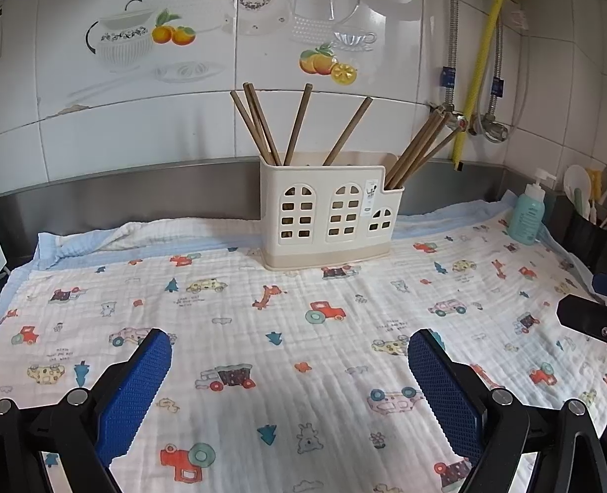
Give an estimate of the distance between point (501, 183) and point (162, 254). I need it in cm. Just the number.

76.0

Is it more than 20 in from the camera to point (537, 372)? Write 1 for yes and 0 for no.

0

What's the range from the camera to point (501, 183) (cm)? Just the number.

64.2

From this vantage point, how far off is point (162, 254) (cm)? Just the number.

40.9

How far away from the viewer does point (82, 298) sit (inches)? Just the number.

12.2

